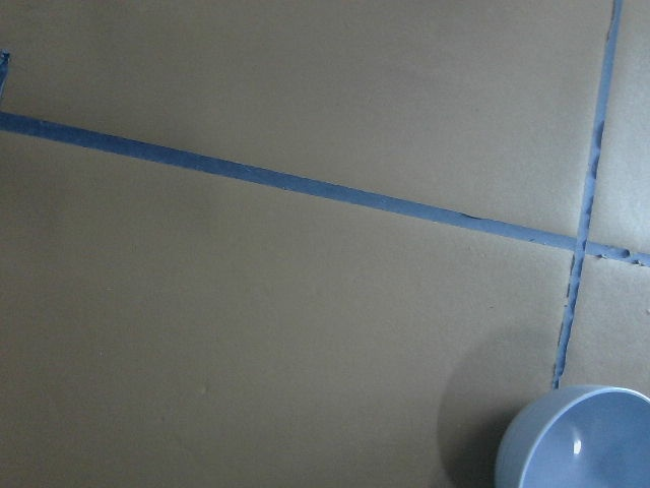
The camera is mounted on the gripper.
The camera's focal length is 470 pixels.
camera-nearest of point (70, 129) and point (631, 202) = point (70, 129)
more remote of point (567, 277) and point (46, 167) = point (567, 277)
point (318, 136) to point (631, 202) dist = 0.264 m
point (212, 293) distance to camera = 0.289 m
point (145, 82) z distance from camera = 0.276 m
point (318, 136) distance from viewpoint = 0.306 m
